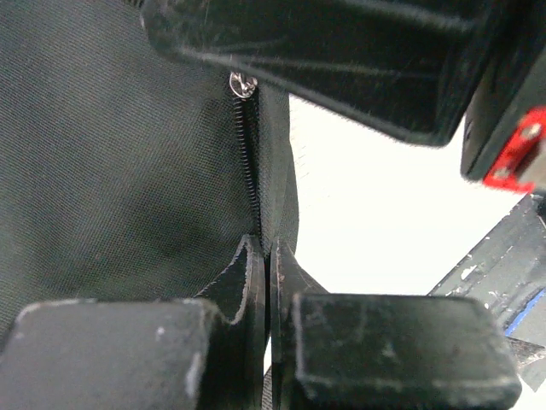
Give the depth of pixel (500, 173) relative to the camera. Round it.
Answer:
5 cm
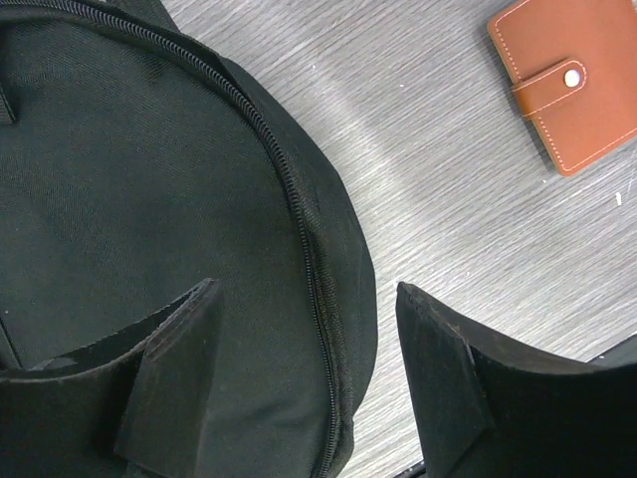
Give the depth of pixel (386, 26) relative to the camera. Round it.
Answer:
22 cm
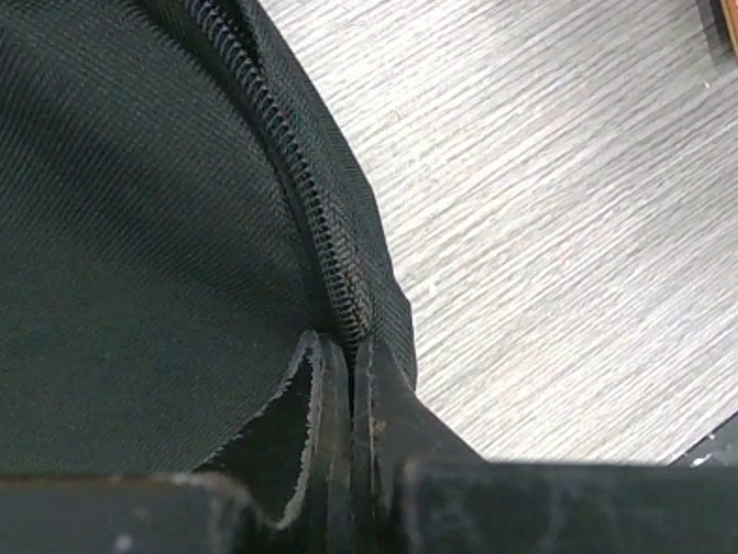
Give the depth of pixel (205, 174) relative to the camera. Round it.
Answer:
17 cm
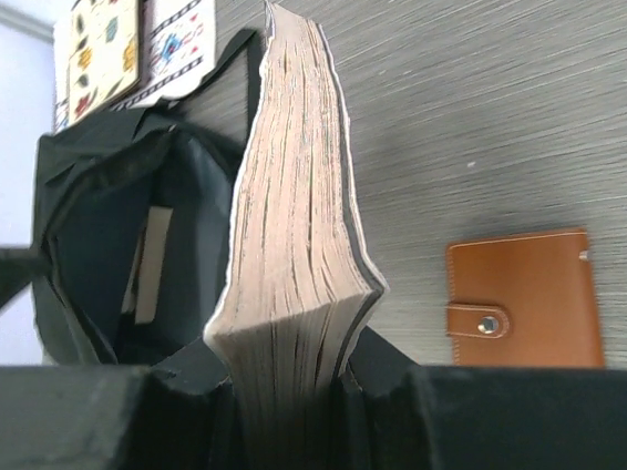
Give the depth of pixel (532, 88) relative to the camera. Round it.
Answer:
27 cm
